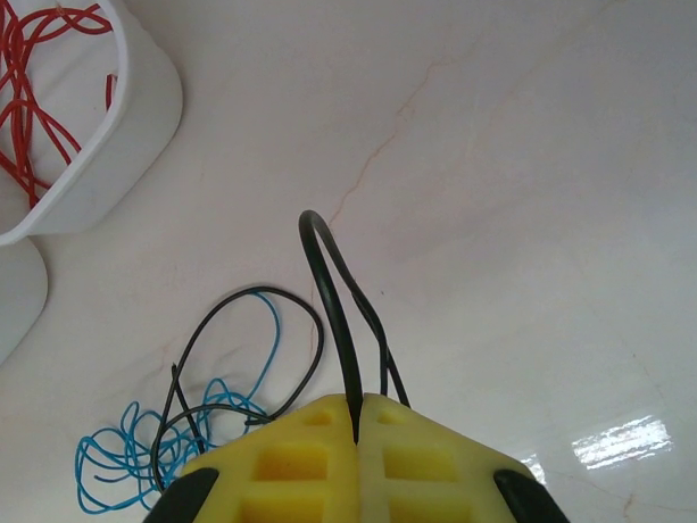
How far from the camera would you say the end tray at column 137, row 113 is?
A) 0.494 m
B) 0.236 m
Answer: B
Report the point-to-point distance between the end tray at column 137, row 113 and point column 638, row 237.
A) 0.521 m
B) 0.133 m
C) 0.263 m
Answer: C
If I'm looking through this camera, how far away is point column 376, row 111?
A) 0.147 m
B) 0.086 m
C) 0.249 m
D) 0.051 m
Answer: C
Estimate the depth separation of point column 165, row 220 relative to point column 608, row 165.
A) 0.118 m
B) 0.192 m
C) 0.073 m
Answer: C
What is the distance between point column 678, row 122 and point column 376, row 111, measured point to point?
A) 0.076 m
B) 0.147 m
Answer: B
Would point column 678, row 122 be more than 0.3 m from the camera in this shot?
A) No
B) Yes
Answer: A
Point column 638, row 237 is how far from the camera?
A) 0.051 m
B) 0.215 m
C) 0.441 m
D) 0.105 m
Answer: B
In terms of depth, which comes first from the camera: point column 644, row 405 or point column 90, row 305?
A) point column 90, row 305
B) point column 644, row 405
Answer: B
